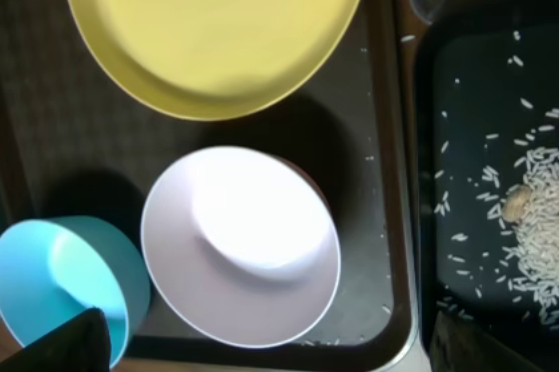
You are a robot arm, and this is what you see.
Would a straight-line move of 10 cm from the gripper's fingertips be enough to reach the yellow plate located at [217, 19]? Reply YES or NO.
NO.
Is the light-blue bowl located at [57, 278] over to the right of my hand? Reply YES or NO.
NO.
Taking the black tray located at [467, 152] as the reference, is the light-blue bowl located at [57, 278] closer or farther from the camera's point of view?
farther
